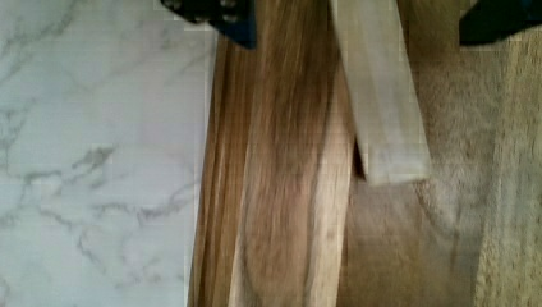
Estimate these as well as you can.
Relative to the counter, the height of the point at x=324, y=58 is 1.6 cm.
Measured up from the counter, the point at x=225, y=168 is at 1.6 cm.
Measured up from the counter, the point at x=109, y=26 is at 0.0 cm.
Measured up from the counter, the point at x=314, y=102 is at 1.6 cm.
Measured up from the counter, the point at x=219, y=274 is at 1.5 cm.
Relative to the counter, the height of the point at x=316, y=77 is 1.6 cm.
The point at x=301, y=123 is 1.6 cm above the counter.
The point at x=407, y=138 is 3.7 cm above the counter.
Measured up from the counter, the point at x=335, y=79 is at 1.6 cm.
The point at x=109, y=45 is 0.0 cm above the counter.
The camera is 24.8 cm above the counter.
